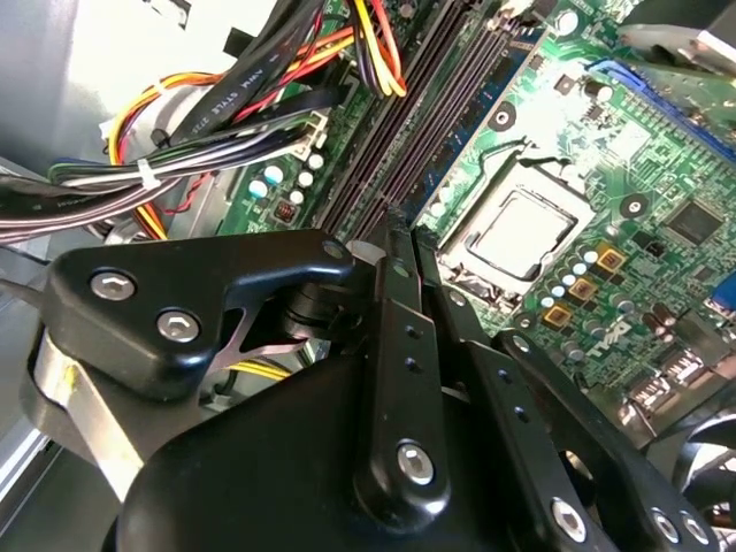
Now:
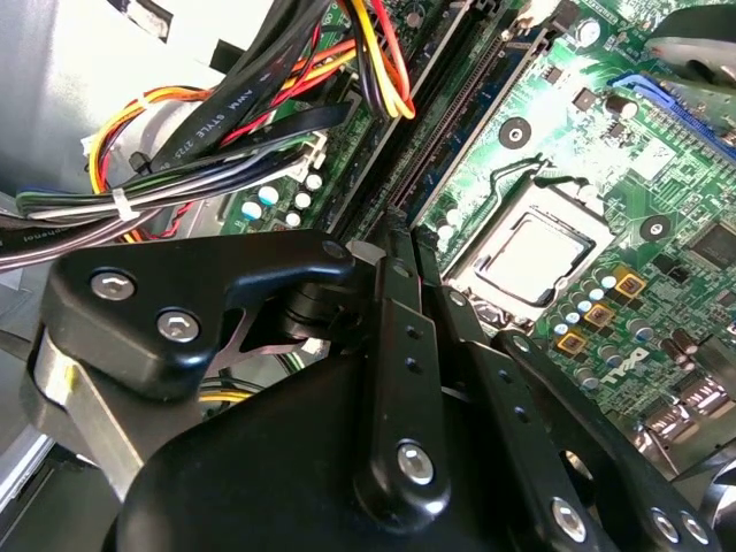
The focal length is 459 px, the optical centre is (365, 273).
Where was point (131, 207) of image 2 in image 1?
[154, 176]
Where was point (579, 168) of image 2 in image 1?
[561, 149]
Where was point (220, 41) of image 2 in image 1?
[233, 29]
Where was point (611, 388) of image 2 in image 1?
[596, 361]
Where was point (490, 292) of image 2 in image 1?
[480, 267]
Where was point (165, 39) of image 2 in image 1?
[183, 26]
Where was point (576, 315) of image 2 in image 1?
[561, 289]
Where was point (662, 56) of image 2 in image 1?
[631, 43]
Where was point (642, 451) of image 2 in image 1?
[626, 422]
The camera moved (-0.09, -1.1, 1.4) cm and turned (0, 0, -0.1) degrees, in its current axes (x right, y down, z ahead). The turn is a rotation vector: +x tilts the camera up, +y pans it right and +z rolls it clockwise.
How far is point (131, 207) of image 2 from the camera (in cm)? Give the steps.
In image 1: (154, 176)
Lens distortion: small
Without the rotation = (154, 176) rotated by (0, 0, 0.1) degrees = (154, 176)
Parallax in y = 176 - 207 = -31 px
Pixels from centre = 176 - 273 = -97 px
Depth = (focal length * move down - pixels from centre * move ahead) / parallax = (459 * (-1.1) - (-97) * 1.4) / (-31) = (-504.9 - (-135.8)) / (-31) = -369.1 / (-31) = 11.9 cm
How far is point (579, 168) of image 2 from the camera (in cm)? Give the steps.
In image 1: (561, 149)
Lens distortion: small
Without the rotation = (561, 149) rotated by (0, 0, 0.1) degrees = (561, 149)
Parallax in y = 149 - 168 = -19 px
Pixels from centre = 149 - 273 = -124 px
Depth = (focal length * move down - pixels from centre * move ahead) / parallax = (459 * (-1.1) - (-124) * 1.4) / (-19) = (-504.9 - (-173.6)) / (-19) = -331.3 / (-19) = 17.4 cm
